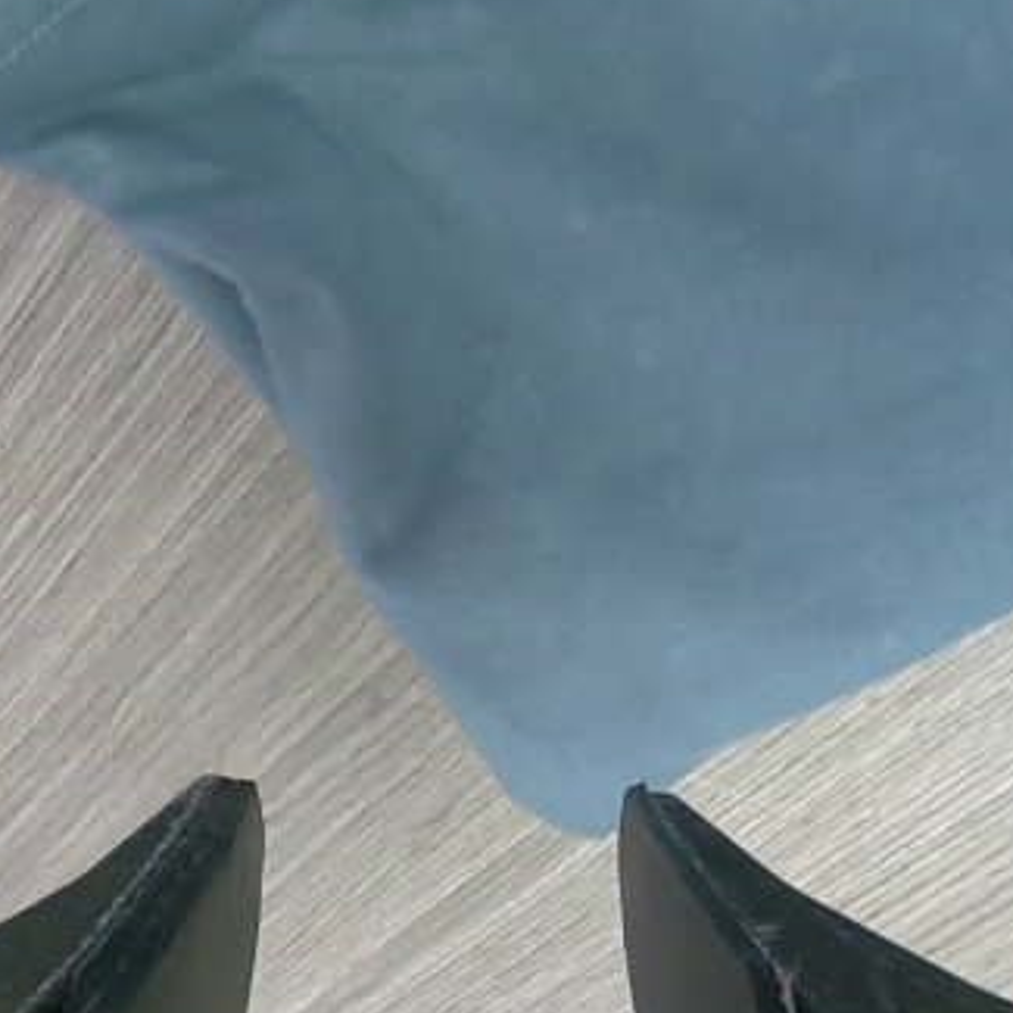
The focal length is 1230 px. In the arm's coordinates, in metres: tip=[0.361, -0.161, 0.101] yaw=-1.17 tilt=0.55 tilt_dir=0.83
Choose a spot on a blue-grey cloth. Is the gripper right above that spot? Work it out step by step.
Blue-grey cloth: pixel (734, 291)
Spot straight below the gripper: (544, 607)
Gap right in the picture ≈ 0.029 m
Gap up in the picture ≈ 0.055 m
Picture right, in the arm's axes = (cos(yaw), sin(yaw)) = (cos(-1.17), sin(-1.17)) = (0.390, -0.921)
Picture up, in the arm's axes = (-sin(yaw), cos(yaw)) = (0.921, 0.390)
Move = gap right × picture right + gap up × picture up = 0.029 × (0.390, -0.921) + 0.055 × (0.921, 0.390) = (0.062, -0.005) m
New position = tip + move = (0.361, -0.161) + (0.062, -0.005) = (0.423, -0.166) m
Distance to move = √(0.062² + (-0.005)²) = 0.062 m
Lined up (within 0.02 m)? 0.062 ≥ 0.02, so no
